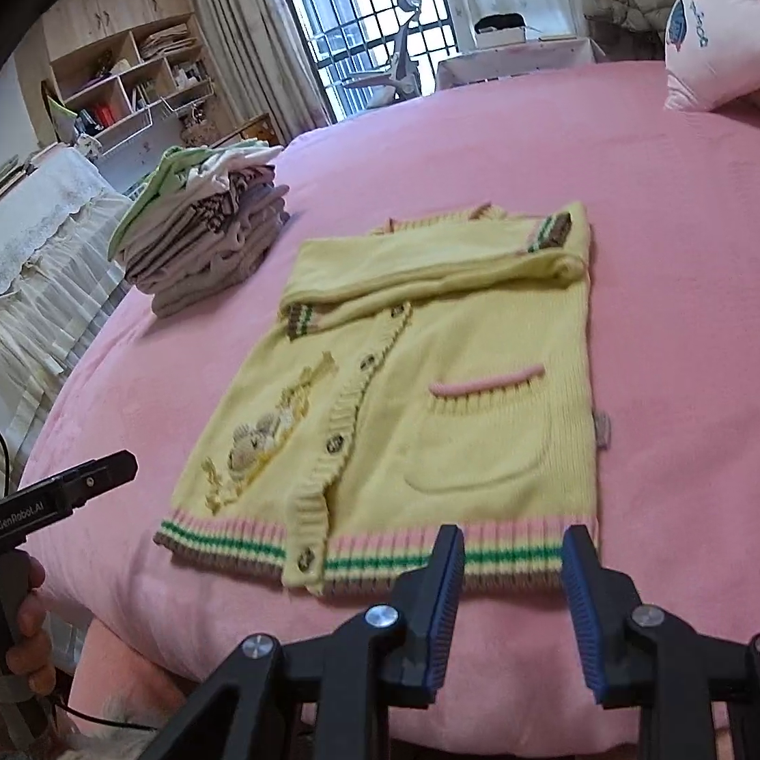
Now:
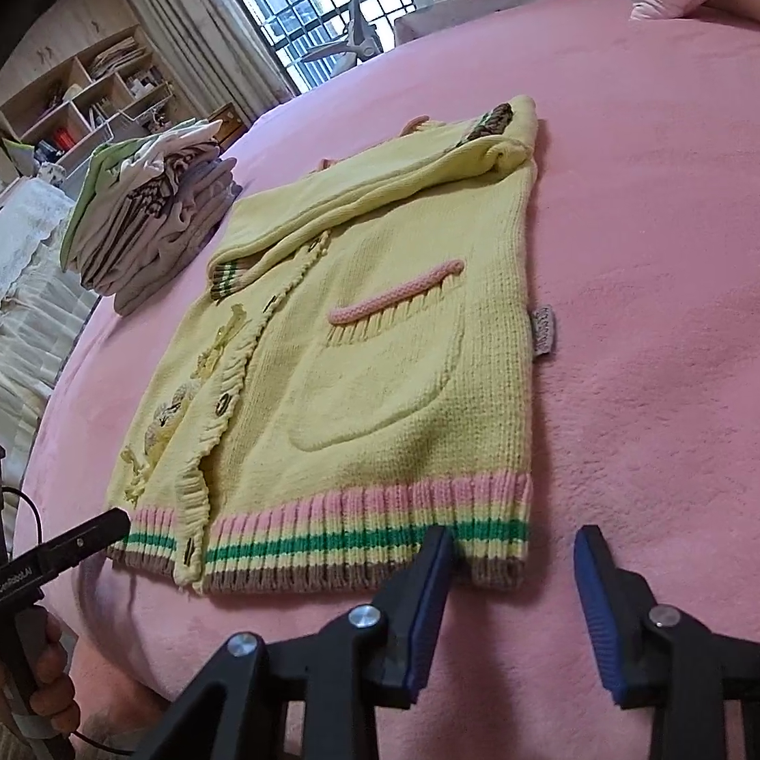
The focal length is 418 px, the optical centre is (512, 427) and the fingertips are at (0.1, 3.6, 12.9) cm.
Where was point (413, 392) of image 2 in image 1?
[519, 462]
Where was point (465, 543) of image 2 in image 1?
[555, 562]
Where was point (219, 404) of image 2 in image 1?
[330, 442]
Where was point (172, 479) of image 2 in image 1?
[279, 497]
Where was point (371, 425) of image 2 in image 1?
[486, 480]
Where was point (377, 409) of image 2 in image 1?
[490, 470]
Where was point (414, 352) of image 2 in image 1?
[515, 432]
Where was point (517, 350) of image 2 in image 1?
[589, 442]
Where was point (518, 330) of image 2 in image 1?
[589, 428]
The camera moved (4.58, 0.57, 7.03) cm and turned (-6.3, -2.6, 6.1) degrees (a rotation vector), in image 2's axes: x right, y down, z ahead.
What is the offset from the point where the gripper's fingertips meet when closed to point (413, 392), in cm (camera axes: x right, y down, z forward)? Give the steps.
Same point in image 1: (519, 462)
Lens distortion: small
With the camera's turn undone = (519, 462) rotated by (6.3, 2.6, -6.1) degrees = (539, 414)
Disparity in x = 539 - 413 = 126 px
Pixels from centre = 539 - 512 = 27 px
Depth = (focal length * move right - pixels from centre * move ahead) / disparity = (418 * 4.58 - 27 * 7.03) / 126 = (1914.44 - 189.81) / 126 = 1724.63 / 126 = 13.7 cm
Right of the camera = (x - centre x) * depth / focal length = (413 - 512) * 13.7 / 418 = -3.2 cm
Down from the camera = (y - centre y) * depth / focal length = (392 - 427) * 13.7 / 418 = -1.1 cm
From the fingertips = (right, down, depth) - fingertips = (-3.2, -1.1, 13.7) - (0.1, 3.6, 12.9) = (-3.3, -4.7, 0.8) cm
Between the fingers? no
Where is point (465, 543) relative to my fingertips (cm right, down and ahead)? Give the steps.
Same point in image 1: (555, 562)
Lens distortion: small
With the camera's turn undone = (555, 562) rotated by (6.3, 2.6, -6.1) degrees = (584, 507)
Disparity in x = 584 - 465 = 119 px
Pixels from centre = 584 - 512 = 72 px
Depth = (focal length * move right - pixels from centre * move ahead) / disparity = (418 * 4.58 - 72 * 7.03) / 119 = (1914.44 - 506.16) / 119 = 1408.28 / 119 = 11.8 cm
Right of the camera = (x - centre x) * depth / focal length = (465 - 512) * 11.8 / 418 = -1.3 cm
Down from the camera = (y - centre y) * depth / focal length = (543 - 427) * 11.8 / 418 = 3.3 cm
From the fingertips = (right, down, depth) - fingertips = (-1.3, 3.3, 11.8) - (0.1, 3.6, 12.9) = (-1.4, -0.3, -1.1) cm
Between the fingers? yes
